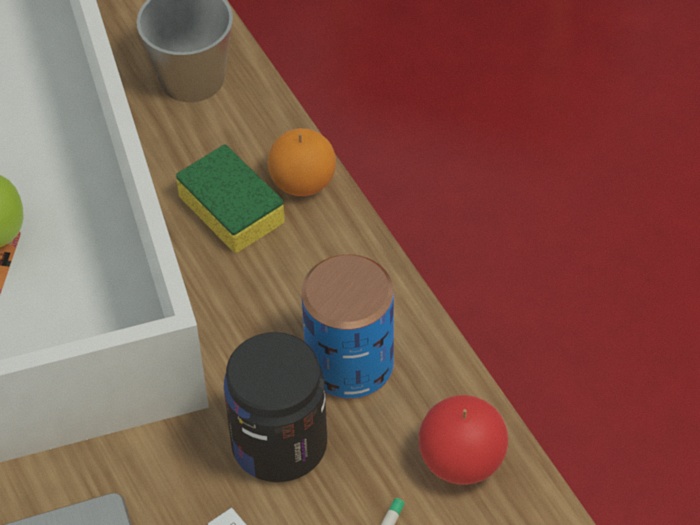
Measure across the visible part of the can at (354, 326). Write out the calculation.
True size ≈ 7.2 cm
Edge pixels: (303, 326), (393, 326)
Size in the image = 393 − 303 = 90 px
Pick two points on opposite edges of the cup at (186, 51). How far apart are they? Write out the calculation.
True size ≈ 7.4 cm
Edge pixels: (146, 51), (227, 51)
Size in the image = 227 − 146 = 81 px
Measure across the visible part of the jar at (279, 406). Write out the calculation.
True size ≈ 7.7 cm
Edge pixels: (227, 410), (325, 404)
Size in the image = √((325 − 227)² + (410 − 404)²) = 98 px
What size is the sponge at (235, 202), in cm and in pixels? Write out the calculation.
True size ≈ 9.3 cm
Edge pixels: (195, 161), (266, 234)
Size in the image = √((266 − 195)² + (234 − 161)²) = 102 px
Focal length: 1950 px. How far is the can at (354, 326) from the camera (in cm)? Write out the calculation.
Depth = focal length × true size / size in the image = 1950 × 7.2 / 90 = 156.0 cm
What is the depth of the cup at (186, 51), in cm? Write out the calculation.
Depth = focal length × true size / size in the image = 1950 × 7.4 / 81 = 178.1 cm
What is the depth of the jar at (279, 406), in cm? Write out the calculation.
Depth = focal length × true size / size in the image = 1950 × 7.7 / 98 = 153.2 cm
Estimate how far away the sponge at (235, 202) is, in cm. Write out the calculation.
Depth = focal length × true size / size in the image = 1950 × 9.3 / 102 = 177.8 cm
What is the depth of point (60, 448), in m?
1.608
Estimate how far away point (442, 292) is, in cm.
272.2
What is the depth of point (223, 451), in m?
1.603
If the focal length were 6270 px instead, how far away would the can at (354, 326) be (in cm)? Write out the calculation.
Depth = focal length × true size / size in the image = 6270 × 7.2 / 90 = 501.6 cm
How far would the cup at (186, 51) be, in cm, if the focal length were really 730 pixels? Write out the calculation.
Depth = focal length × true size / size in the image = 730 × 7.4 / 81 = 66.7 cm
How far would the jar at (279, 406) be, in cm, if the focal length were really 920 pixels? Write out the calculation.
Depth = focal length × true size / size in the image = 920 × 7.7 / 98 = 72.3 cm
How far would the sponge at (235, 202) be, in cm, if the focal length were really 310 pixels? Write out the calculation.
Depth = focal length × true size / size in the image = 310 × 9.3 / 102 = 28.3 cm
